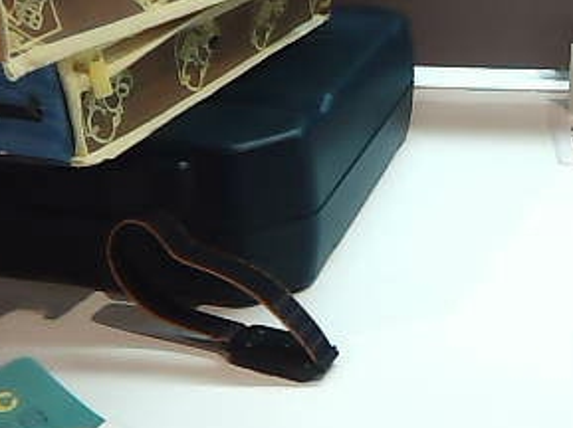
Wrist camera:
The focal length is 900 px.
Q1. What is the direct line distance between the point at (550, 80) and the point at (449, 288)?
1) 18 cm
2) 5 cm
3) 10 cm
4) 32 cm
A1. 4

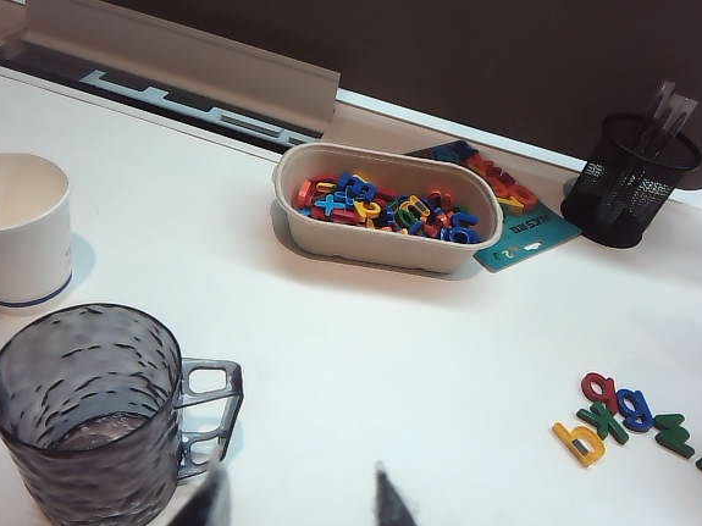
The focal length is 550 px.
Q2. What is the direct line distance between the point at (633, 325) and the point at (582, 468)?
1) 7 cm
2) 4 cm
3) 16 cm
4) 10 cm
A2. 3

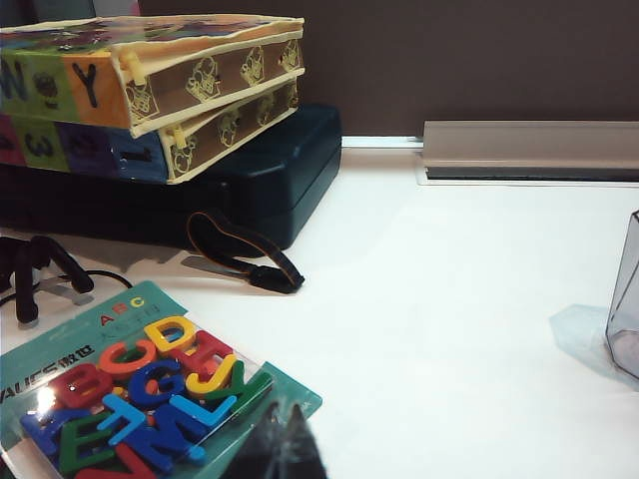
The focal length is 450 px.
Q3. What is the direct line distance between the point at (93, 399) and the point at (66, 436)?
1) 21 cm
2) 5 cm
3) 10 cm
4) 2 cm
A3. 4

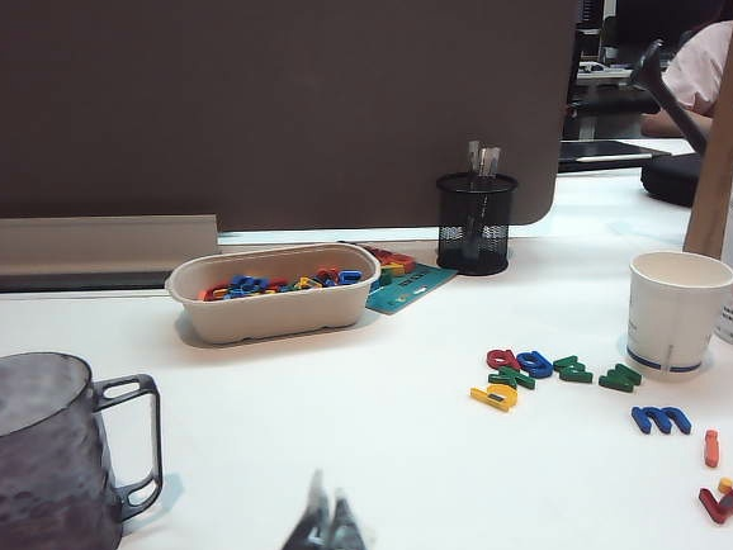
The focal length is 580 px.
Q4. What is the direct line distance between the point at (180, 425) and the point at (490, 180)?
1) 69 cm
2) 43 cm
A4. 2

